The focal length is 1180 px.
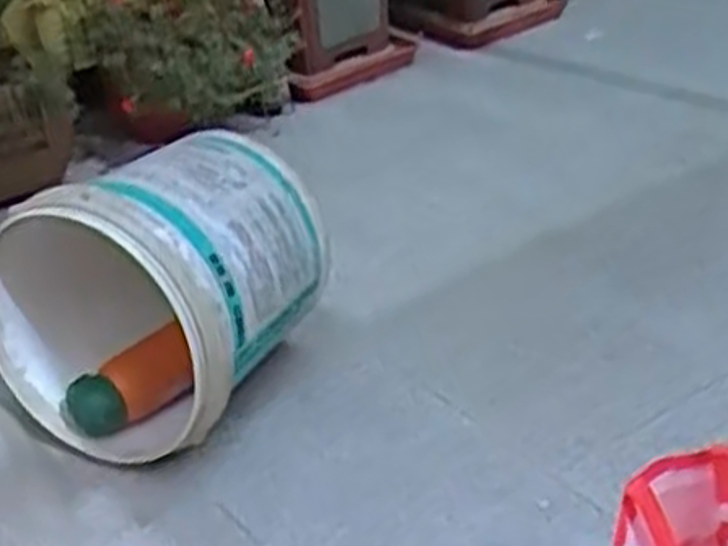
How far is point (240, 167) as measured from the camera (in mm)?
1390

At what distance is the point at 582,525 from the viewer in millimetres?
1201

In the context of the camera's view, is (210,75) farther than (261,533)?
Yes

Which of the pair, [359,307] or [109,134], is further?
[109,134]

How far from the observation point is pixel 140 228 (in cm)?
122.1

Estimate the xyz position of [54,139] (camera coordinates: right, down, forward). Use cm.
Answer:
(-51.7, -22.3, 194.4)

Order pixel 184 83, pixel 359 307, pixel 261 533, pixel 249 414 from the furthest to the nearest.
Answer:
pixel 184 83 > pixel 359 307 > pixel 249 414 > pixel 261 533

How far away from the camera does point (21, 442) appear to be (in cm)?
126.4

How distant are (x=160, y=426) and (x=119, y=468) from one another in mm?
73

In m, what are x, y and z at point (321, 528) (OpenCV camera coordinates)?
(-0.044, 0.266, 1.226)

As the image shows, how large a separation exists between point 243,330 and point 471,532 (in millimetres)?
332

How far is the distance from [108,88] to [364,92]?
52.7 cm

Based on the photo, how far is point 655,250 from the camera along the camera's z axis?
1.61 metres

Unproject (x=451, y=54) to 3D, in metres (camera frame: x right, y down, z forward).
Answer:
(0.183, -0.455, 2.465)

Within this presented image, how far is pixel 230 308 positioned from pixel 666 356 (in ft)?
1.77

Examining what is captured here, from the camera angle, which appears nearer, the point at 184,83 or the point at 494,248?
the point at 494,248

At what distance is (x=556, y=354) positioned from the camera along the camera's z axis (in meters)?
1.45

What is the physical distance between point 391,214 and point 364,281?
5.10 inches

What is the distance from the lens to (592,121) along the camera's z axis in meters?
1.95

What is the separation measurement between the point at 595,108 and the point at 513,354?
70.4 cm

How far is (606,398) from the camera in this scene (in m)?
1.38

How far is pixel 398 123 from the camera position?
201.7 centimetres

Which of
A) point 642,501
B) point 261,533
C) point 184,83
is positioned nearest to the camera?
point 642,501
